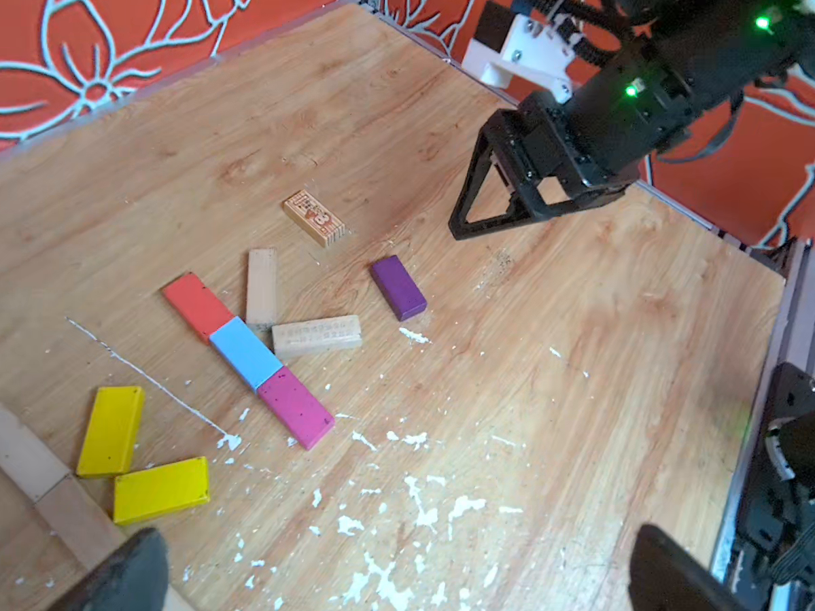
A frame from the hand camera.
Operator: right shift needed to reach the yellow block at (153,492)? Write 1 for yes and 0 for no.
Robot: 0
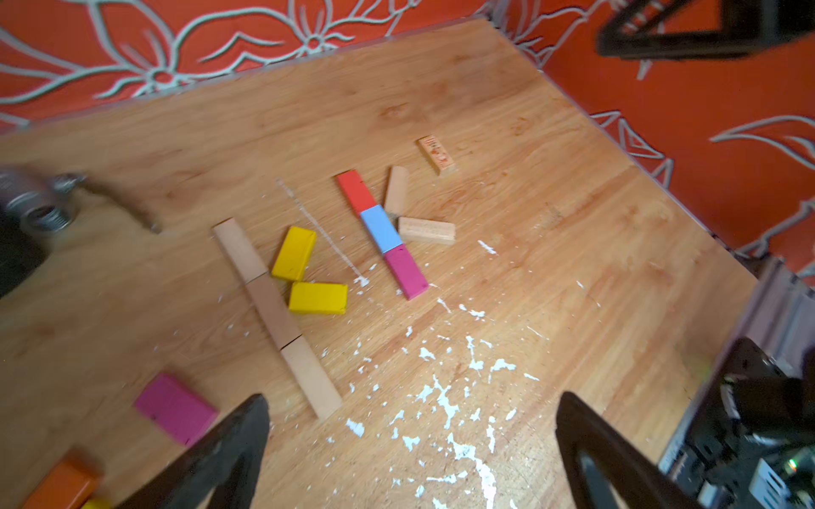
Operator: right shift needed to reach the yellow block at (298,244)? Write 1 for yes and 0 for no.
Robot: 0
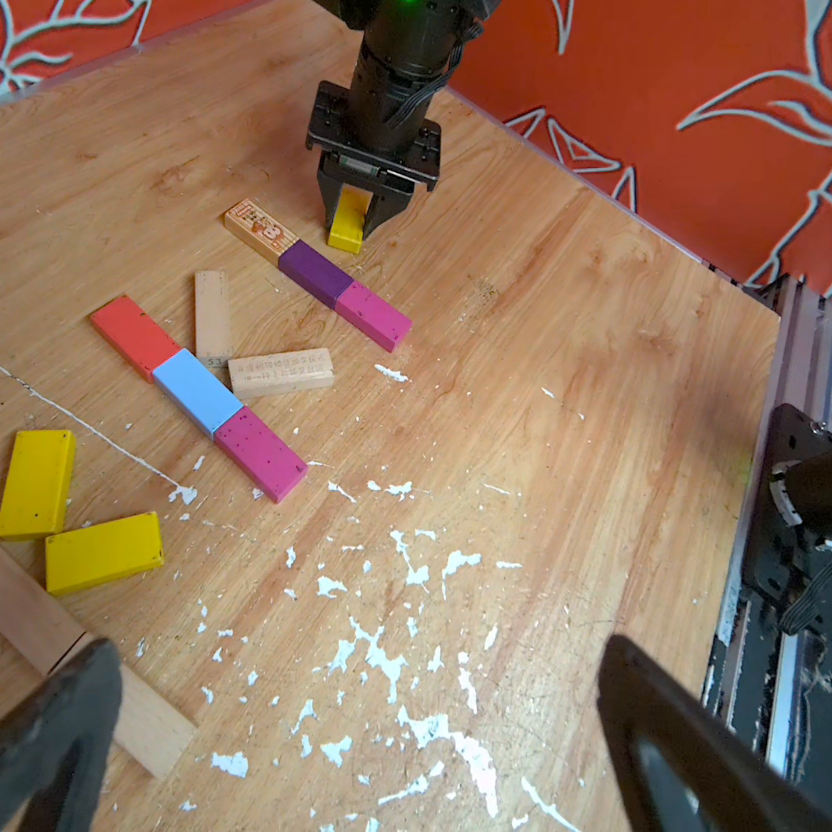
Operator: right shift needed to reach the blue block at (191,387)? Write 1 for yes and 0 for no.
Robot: 0
